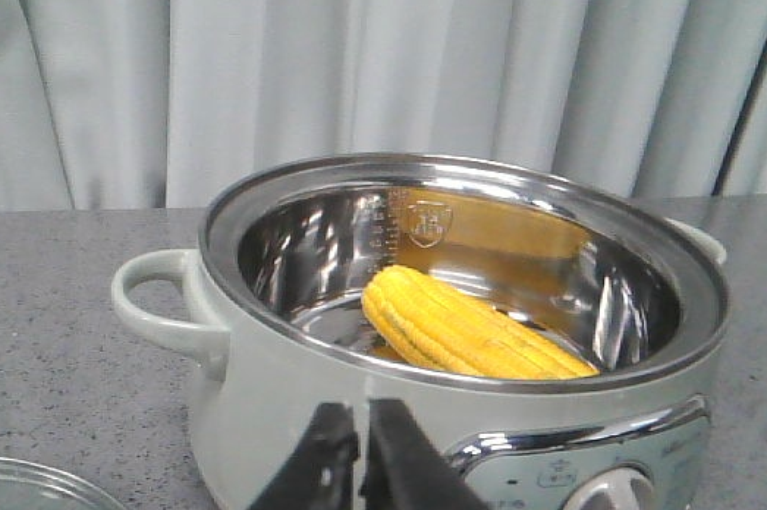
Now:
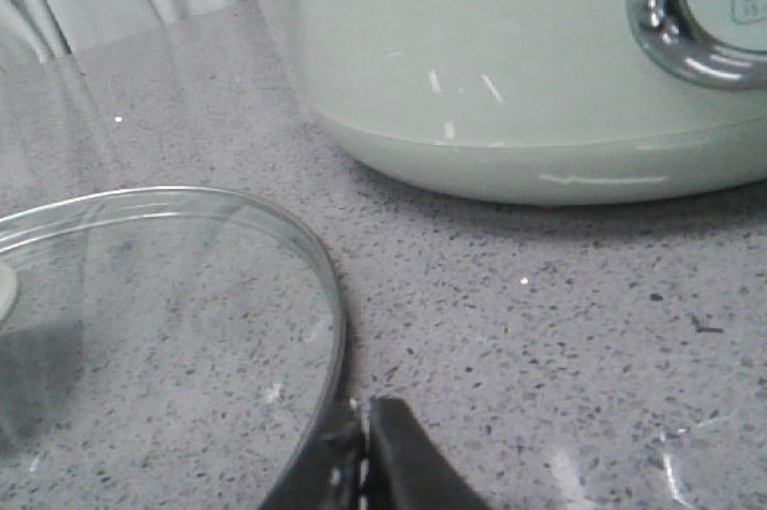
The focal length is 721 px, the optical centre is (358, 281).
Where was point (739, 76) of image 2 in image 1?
out of view
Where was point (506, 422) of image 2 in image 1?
out of view
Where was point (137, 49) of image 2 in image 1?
[44, 234]
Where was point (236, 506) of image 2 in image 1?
out of view
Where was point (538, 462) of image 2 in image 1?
out of view
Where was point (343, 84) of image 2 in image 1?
[222, 484]
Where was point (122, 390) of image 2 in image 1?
out of view
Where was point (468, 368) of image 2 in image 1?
out of view
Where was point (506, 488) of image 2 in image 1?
out of view
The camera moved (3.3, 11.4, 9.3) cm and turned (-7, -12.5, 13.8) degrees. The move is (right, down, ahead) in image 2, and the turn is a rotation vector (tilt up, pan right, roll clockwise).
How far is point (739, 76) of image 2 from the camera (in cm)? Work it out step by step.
Match in image 1: out of view, so can't triangulate
Depth ≈ 17.2 cm
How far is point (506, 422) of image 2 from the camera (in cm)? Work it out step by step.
Match in image 1: out of view, so can't triangulate
Depth ≈ 17.9 cm
